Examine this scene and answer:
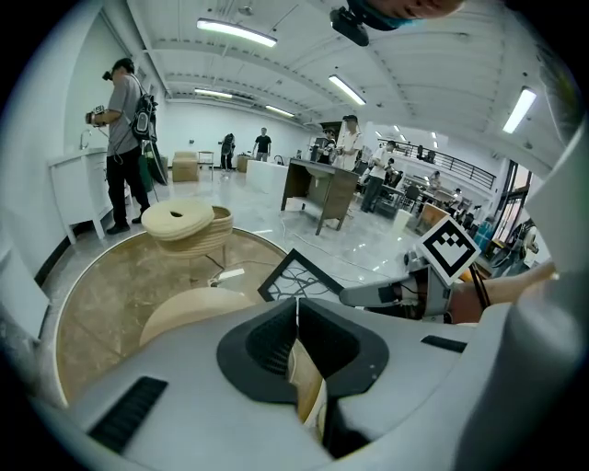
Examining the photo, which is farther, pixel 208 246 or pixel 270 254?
pixel 270 254

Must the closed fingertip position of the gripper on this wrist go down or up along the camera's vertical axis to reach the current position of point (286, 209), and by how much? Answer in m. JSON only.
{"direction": "up", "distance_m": 0.414}

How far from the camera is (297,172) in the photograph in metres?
1.842

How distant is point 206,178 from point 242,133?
9.499 feet

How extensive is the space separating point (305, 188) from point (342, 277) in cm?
147.8

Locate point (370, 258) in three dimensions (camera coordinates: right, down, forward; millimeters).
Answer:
(793, 277, 1387)

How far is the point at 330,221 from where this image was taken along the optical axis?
2.077 metres

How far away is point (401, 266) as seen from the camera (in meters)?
1.364

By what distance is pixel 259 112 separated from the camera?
13.825 ft

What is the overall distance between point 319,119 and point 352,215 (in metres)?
4.482

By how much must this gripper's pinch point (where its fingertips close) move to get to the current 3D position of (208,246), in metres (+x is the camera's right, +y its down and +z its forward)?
(-0.232, -0.017, 0.206)

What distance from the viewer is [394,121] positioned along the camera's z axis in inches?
110.19

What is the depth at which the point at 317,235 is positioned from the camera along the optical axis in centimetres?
157.3

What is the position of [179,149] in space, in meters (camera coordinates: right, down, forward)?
(-4.149, -2.952, 3.607)

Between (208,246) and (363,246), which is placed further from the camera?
(363,246)

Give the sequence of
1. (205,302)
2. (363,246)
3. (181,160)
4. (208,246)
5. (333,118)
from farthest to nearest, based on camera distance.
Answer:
(333,118) > (181,160) > (363,246) > (205,302) > (208,246)

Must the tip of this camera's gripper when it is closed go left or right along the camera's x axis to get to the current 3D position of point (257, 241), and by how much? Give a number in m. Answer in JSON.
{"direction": "left", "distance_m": 0.139}

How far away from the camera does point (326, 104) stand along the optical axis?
10.759ft

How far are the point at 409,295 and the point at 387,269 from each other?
1.401 metres

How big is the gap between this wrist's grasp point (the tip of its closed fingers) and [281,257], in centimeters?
31.0

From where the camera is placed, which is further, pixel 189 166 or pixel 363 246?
pixel 189 166

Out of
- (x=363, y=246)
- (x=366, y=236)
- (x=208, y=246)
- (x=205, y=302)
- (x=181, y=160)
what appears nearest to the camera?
(x=208, y=246)

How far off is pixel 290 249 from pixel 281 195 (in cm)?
186.7

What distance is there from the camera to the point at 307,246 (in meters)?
1.330

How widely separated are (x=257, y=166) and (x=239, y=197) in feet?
3.857

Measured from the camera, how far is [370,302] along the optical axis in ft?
0.557

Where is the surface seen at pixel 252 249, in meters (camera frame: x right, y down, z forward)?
(-0.146, 0.057, 0.444)
